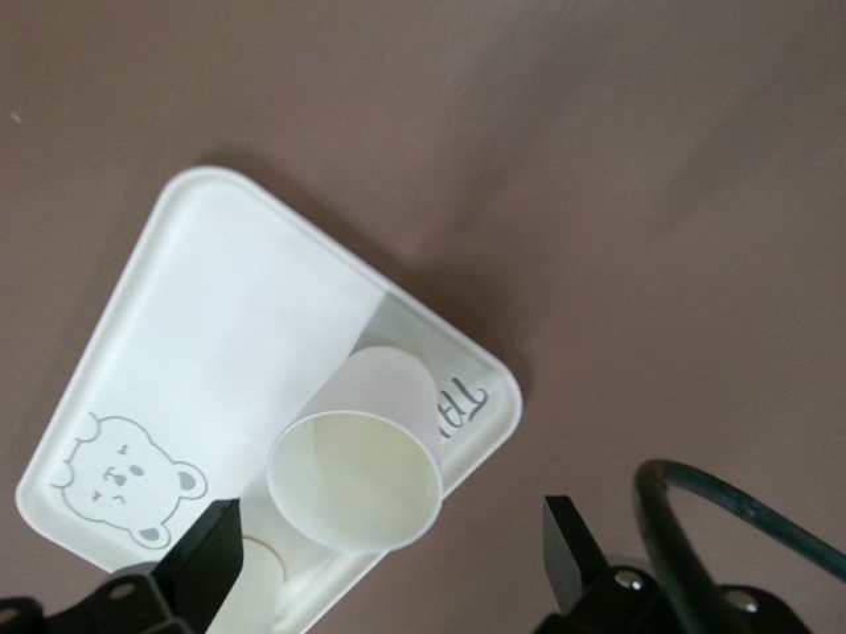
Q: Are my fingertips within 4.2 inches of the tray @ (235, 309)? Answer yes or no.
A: No.
